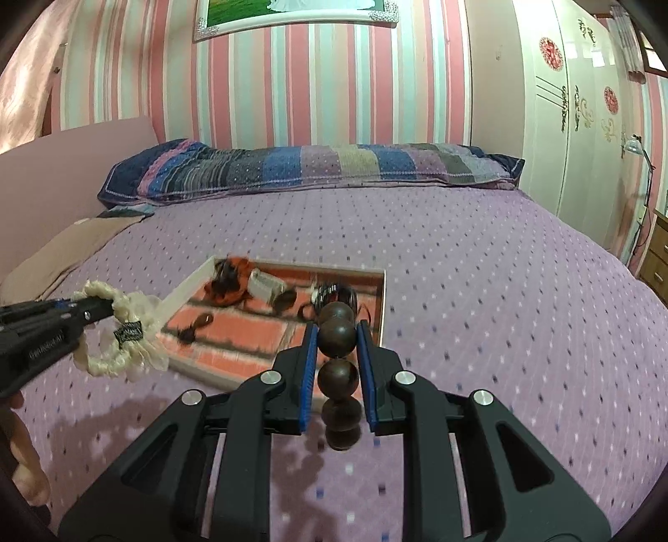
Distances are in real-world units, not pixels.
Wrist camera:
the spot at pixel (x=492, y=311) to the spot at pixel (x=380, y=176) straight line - 80.8 cm
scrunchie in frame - yes
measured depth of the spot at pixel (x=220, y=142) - 146.2 cm
